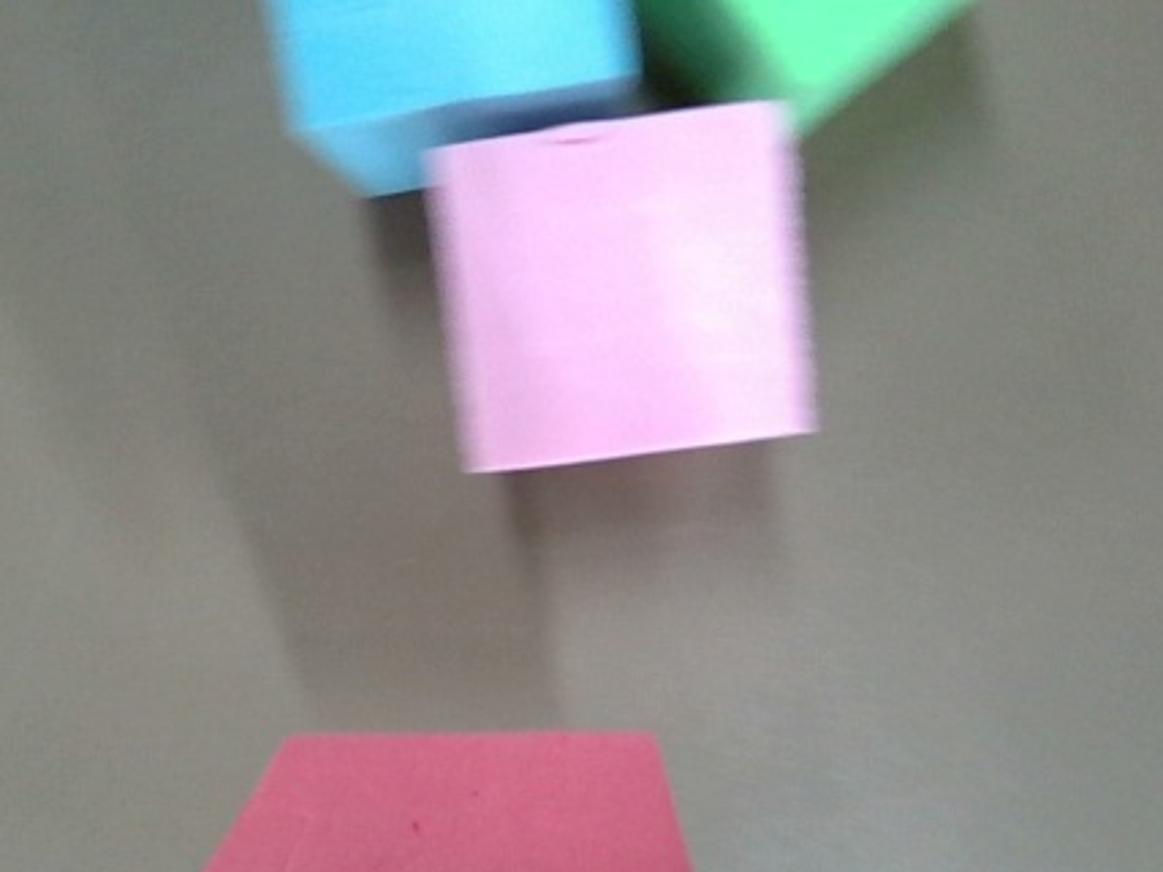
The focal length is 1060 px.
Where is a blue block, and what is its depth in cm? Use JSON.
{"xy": [422, 42], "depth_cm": 18.9}
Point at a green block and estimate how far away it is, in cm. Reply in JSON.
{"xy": [754, 14], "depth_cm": 18.3}
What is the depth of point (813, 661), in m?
0.26
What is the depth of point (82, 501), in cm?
26.8
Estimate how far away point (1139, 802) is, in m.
0.26
